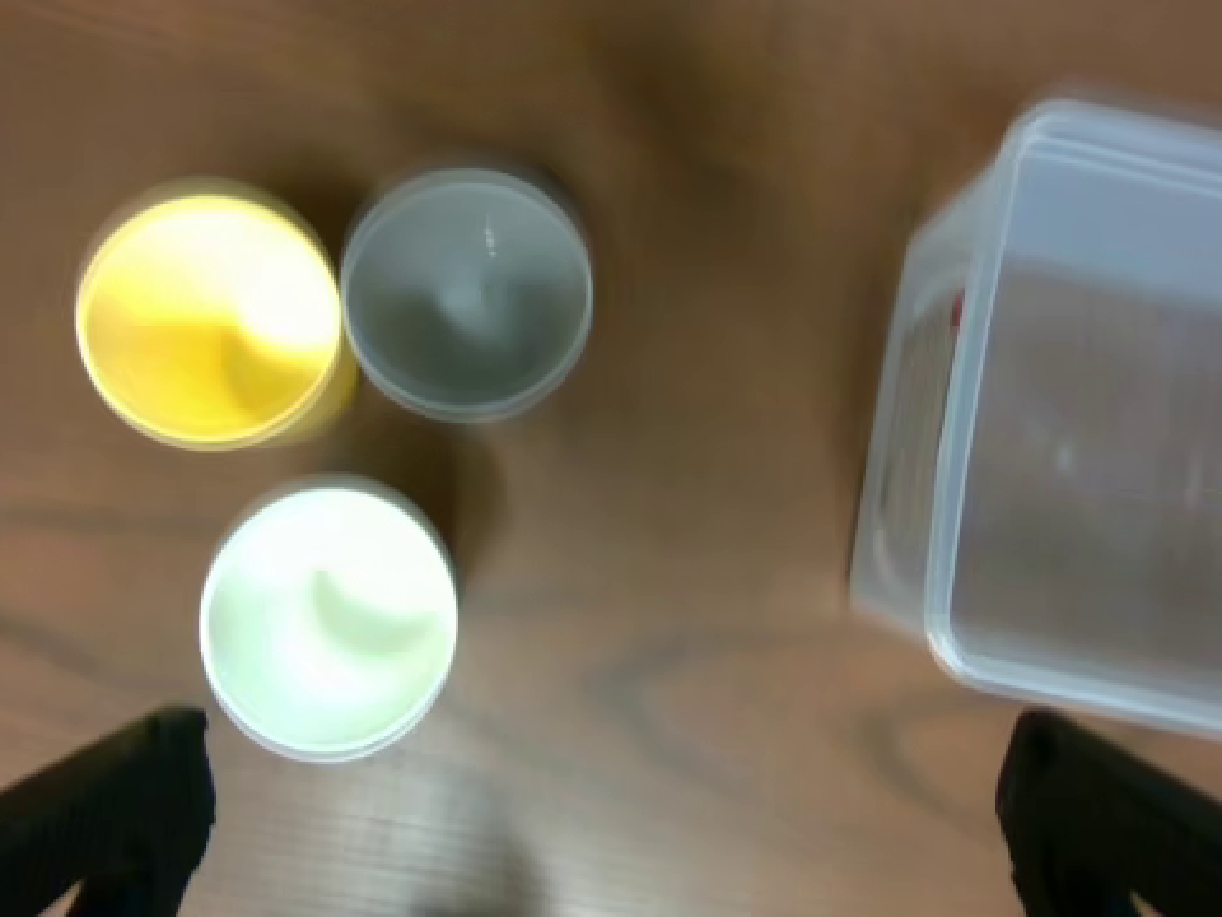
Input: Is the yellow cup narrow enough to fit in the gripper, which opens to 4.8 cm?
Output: no
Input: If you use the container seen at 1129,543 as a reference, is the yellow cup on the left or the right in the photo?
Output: left
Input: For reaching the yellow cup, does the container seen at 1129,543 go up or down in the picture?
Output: up
